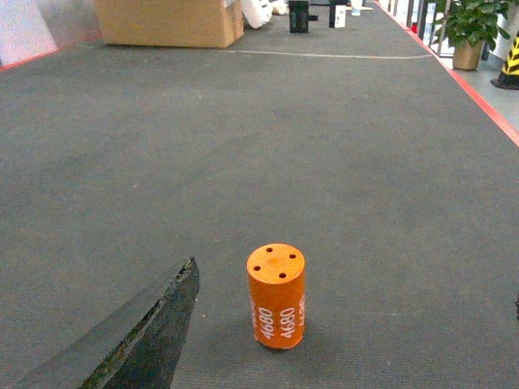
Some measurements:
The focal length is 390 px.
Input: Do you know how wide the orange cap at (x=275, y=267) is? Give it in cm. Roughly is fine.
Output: 4 cm
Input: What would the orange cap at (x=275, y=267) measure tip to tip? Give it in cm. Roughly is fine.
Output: 9 cm
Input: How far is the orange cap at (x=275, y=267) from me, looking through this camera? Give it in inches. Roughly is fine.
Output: 12 in
